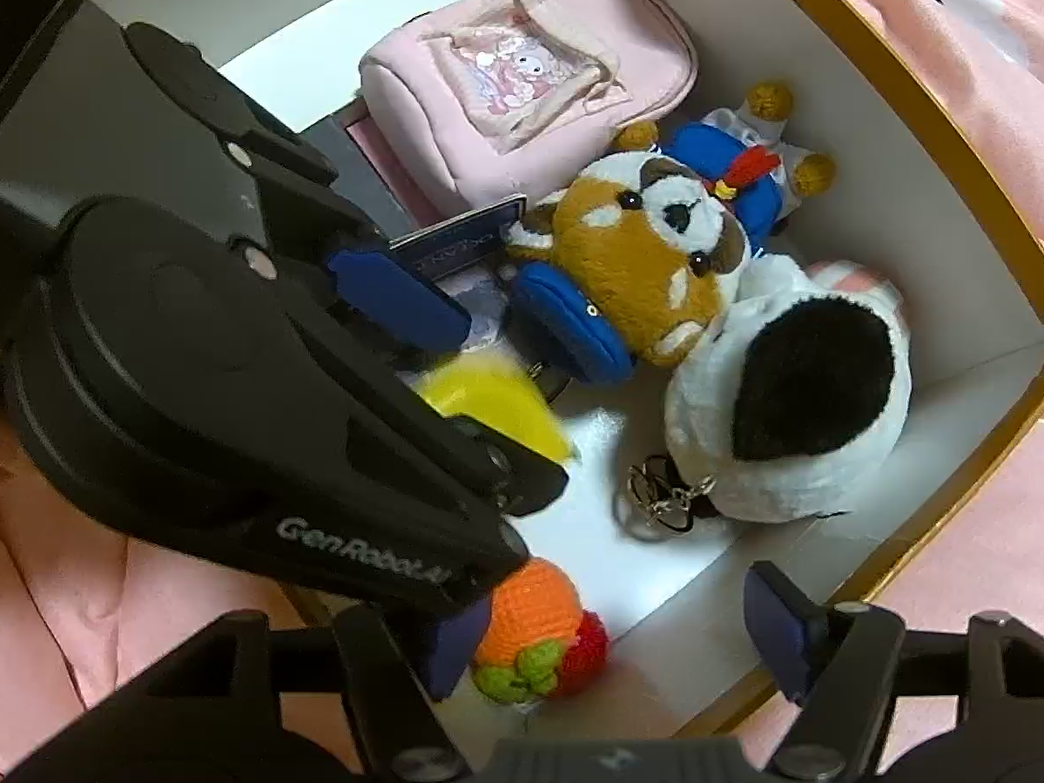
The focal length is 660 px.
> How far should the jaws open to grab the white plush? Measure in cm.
6.6 centimetres or so.
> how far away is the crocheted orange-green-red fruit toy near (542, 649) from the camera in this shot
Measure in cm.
About 19.9 centimetres.
